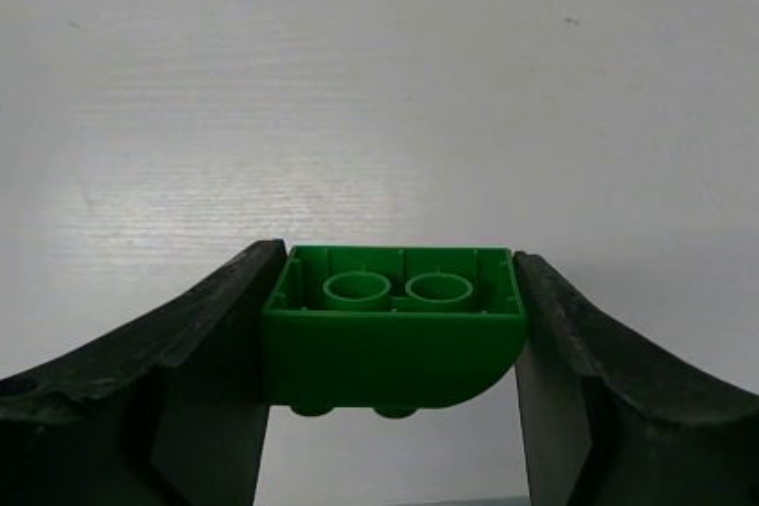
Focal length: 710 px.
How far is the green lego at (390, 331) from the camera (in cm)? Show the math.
Physical size ≈ 4.6 cm
Endpoints: (262, 330), (524, 333)
Size in the image = √((524 - 262)² + (333 - 330)²) = 262 px
Depth = focal length · physical size / size in the image = 710 · 4.6 / 262 = 12.5 cm
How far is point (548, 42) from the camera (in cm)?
36.8
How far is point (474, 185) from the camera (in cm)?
35.8
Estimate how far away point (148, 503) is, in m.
0.081
